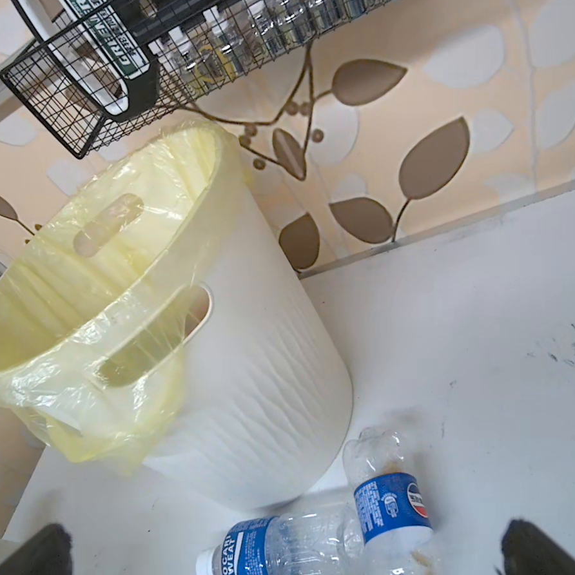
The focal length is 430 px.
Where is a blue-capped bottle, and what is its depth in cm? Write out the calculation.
Position in the image: (399, 552)
Endpoints: (363, 549), (433, 535)
Apparent span = √((433 - 363)² + (549 - 535)²) = 71 px
Physical span ≈ 5.5 cm
Depth = focal length · physical span / apparent span = 430 · 5.5 / 71 = 33.3 cm
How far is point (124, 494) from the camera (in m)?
0.601
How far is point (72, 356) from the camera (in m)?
0.264
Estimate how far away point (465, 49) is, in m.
0.461
